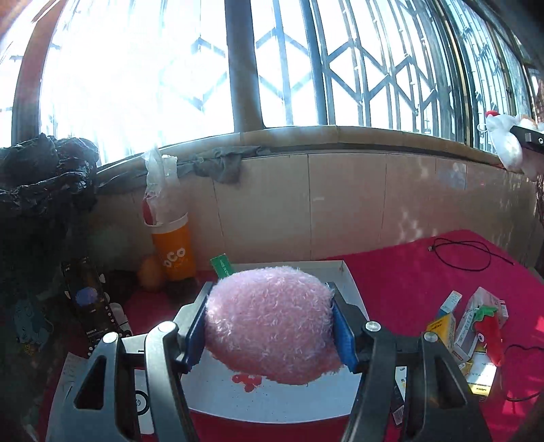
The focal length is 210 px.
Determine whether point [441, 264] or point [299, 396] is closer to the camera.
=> Point [299, 396].
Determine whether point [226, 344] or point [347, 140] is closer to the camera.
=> Point [226, 344].
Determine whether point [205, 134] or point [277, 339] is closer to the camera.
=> Point [277, 339].
